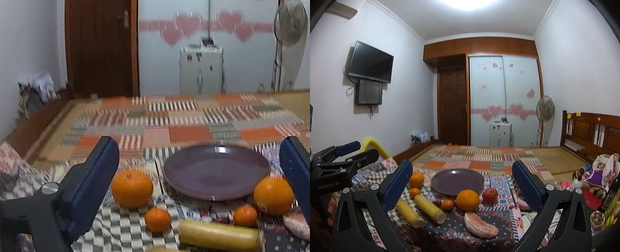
farther item, the patchwork quilt at <184, 124> vs the spot at pixel <263, 99>: The spot at pixel <263, 99>.
distant one of the purple plate at <216, 172>, the cloth at <121, 250>: The purple plate.
depth reading for the spot at pixel <273, 220>: 12.1 inches.
further back: the spot at pixel <277, 105> or the spot at pixel <55, 157>: The spot at pixel <277, 105>.
